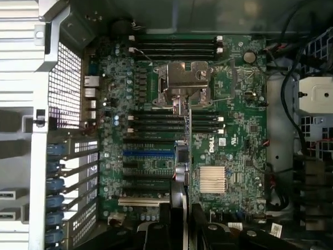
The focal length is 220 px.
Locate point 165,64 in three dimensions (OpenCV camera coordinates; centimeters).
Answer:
(-0.1, -10.3, 37.2)

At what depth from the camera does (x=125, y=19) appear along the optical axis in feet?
1.111

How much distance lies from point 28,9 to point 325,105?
0.528 meters

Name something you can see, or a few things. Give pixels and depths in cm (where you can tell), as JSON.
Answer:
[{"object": "motherboard", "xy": [235, 130], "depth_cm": 37.0}, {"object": "gpu", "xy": [181, 168]}]

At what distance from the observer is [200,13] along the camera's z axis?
32.0 centimetres

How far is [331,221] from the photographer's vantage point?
0.954ft

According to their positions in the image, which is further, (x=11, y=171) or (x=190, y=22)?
(x=11, y=171)

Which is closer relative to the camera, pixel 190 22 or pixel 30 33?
pixel 190 22

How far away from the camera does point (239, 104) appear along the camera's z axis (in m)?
0.372

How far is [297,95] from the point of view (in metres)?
0.291

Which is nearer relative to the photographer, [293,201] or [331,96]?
[331,96]

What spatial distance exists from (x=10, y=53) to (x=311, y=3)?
0.506m

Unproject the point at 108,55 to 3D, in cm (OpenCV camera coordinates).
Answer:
(-10.2, -12.1, 37.9)

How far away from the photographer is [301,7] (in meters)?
0.296

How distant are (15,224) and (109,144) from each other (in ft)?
0.779

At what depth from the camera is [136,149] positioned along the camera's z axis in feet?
1.223

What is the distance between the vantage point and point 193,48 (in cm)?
37.6

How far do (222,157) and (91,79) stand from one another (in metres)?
0.251
